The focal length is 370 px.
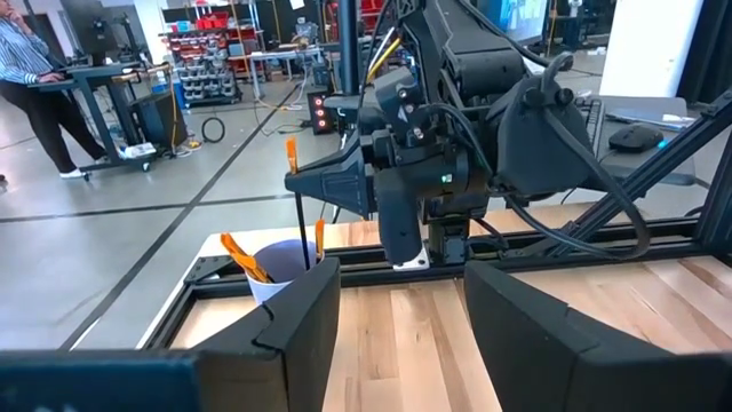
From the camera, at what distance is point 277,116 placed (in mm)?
4950

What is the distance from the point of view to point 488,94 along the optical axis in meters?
0.31

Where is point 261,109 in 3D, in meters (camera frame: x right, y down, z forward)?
(-1.512, -1.403, 5.181)

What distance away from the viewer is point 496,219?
62.9 centimetres

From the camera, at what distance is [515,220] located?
61.9cm

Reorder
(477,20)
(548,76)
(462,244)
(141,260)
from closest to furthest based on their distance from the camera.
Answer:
(548,76), (477,20), (462,244), (141,260)

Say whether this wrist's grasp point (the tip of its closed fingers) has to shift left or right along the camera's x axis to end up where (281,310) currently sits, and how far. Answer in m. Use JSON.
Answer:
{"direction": "left", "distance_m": 0.027}

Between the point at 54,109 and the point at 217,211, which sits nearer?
the point at 217,211

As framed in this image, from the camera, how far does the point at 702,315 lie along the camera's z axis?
16.45 inches

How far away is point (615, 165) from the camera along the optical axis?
0.64 metres

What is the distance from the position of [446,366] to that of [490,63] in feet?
0.98

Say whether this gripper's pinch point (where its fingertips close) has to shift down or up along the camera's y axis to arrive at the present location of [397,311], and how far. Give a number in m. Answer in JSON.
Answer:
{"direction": "down", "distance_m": 0.110}

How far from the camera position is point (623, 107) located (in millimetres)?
911

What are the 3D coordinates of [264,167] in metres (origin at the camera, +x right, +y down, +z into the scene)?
(-0.951, -0.381, 3.374)

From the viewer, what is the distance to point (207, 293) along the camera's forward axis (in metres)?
0.51

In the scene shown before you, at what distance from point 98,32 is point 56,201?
150.7 centimetres

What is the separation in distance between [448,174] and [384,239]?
0.09m

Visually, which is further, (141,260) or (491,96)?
(141,260)

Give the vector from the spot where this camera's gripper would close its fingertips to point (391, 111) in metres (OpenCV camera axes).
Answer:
(0.007, -0.094, 0.173)

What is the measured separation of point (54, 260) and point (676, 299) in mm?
2959

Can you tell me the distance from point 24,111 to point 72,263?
1.79 metres

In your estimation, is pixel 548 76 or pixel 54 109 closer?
pixel 548 76

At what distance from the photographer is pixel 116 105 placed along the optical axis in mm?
3416

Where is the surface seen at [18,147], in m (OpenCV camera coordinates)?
(-4.378, -0.780, 4.584)

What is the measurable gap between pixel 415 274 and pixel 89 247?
103.61 inches

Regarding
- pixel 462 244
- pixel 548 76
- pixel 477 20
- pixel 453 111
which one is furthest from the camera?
pixel 462 244

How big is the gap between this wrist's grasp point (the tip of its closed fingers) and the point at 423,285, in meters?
0.41
